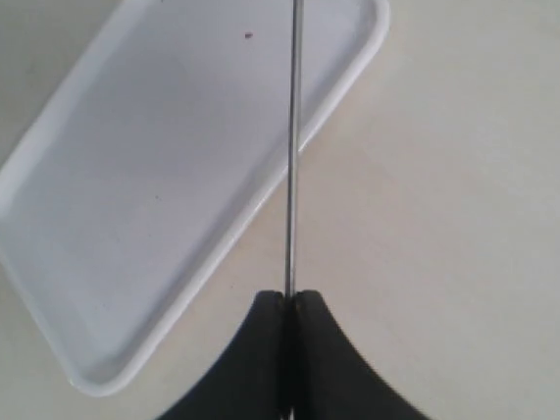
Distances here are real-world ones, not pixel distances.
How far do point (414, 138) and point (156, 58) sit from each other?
0.184 metres

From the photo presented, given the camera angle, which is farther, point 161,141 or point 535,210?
point 161,141

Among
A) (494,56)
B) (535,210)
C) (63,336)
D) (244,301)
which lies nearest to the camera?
(535,210)

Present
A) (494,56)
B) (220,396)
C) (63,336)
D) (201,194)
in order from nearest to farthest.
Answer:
(220,396), (494,56), (201,194), (63,336)

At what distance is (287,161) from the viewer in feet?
0.799

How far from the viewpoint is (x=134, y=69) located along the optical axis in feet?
1.057

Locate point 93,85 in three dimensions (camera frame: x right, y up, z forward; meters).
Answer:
(-0.130, 0.087, 0.340)

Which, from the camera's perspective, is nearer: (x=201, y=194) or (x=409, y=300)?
(x=409, y=300)

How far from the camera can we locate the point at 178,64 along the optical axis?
0.303m

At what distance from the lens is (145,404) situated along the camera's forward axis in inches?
10.05

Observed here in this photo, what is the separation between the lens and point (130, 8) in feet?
1.103

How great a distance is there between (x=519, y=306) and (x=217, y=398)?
5.85 inches

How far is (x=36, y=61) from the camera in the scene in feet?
1.253

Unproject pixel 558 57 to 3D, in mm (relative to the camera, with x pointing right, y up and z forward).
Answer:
(115, 63, 197)

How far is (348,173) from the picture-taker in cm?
23.0

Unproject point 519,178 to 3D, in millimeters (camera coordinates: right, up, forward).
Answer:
(96, 13, 193)

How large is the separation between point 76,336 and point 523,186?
0.819ft

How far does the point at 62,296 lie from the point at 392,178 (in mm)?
215

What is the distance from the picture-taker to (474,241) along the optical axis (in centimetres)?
19.6

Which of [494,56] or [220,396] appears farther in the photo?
[494,56]

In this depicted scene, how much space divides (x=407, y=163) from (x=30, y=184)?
10.49 inches

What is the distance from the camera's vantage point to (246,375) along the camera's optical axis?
0.262ft

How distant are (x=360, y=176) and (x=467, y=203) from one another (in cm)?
4.9
